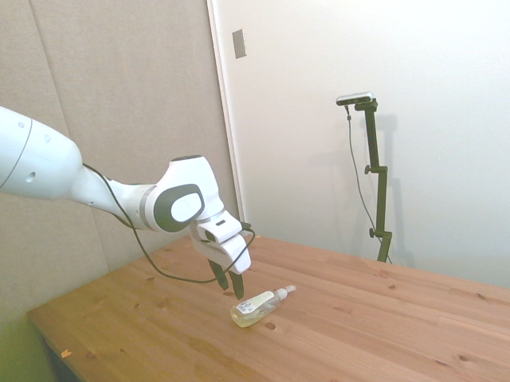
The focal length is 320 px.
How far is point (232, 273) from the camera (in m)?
0.700
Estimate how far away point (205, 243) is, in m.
0.737
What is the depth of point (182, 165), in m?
0.623
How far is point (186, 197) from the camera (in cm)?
59.4
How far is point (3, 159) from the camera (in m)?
0.388
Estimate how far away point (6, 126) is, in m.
0.391
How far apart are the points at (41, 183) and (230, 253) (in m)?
0.346
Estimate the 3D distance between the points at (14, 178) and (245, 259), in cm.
41.4
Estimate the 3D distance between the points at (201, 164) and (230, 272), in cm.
25.1
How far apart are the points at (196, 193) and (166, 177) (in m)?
0.065
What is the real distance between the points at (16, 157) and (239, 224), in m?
0.389
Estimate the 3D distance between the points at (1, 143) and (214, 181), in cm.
36.3
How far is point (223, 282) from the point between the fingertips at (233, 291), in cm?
3.4
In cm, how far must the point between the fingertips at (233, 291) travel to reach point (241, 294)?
3.7
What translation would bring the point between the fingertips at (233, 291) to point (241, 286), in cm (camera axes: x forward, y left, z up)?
-3.7, -2.1, 2.5
